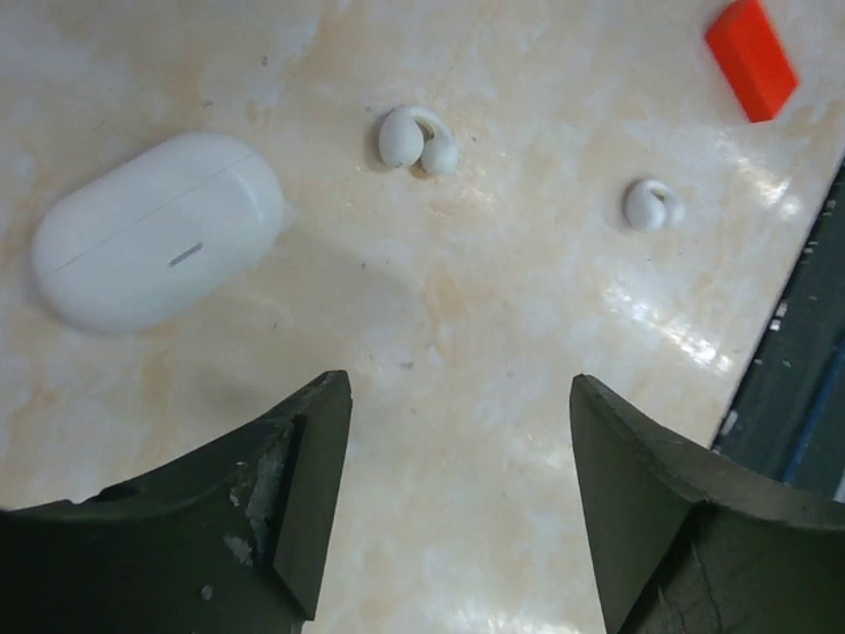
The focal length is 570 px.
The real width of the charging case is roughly 0.04 m.
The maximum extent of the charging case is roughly 0.07 m.
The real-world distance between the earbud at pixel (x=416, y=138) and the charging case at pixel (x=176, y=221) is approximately 0.08 m.
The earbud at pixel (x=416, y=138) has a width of 0.03 m.
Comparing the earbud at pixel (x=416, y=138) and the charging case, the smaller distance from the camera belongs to the charging case.
